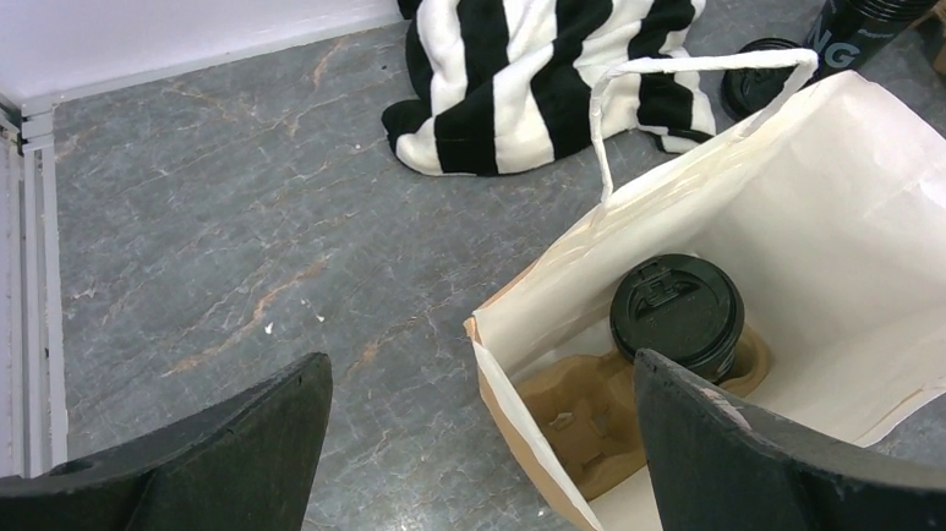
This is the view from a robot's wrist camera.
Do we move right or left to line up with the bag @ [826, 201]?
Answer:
right
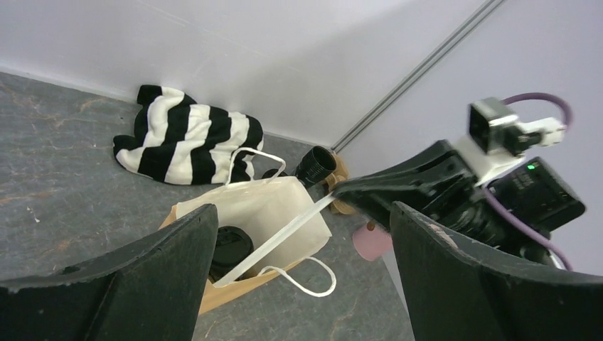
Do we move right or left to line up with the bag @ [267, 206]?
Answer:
left
